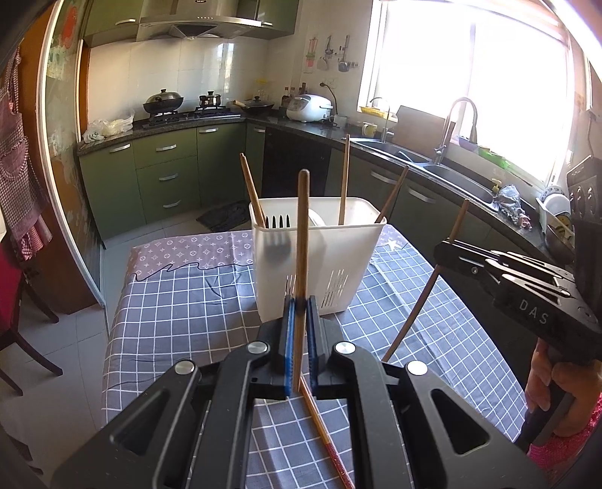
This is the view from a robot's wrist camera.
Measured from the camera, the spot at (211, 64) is 150.3 cm away.
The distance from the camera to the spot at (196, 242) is 43.3 cm.
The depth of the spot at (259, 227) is 21.0 cm.
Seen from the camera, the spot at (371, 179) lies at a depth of 96.2 cm.
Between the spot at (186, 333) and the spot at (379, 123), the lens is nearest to the spot at (186, 333).
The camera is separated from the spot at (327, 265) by 25.7 cm.
